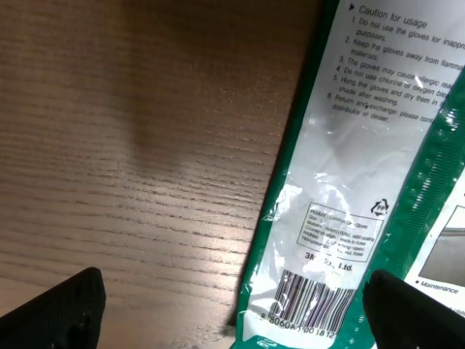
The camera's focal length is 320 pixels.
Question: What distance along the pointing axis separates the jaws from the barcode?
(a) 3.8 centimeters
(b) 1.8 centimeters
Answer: (a) 3.8 centimeters

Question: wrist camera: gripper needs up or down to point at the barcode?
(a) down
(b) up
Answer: (a) down

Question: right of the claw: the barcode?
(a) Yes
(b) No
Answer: (a) Yes

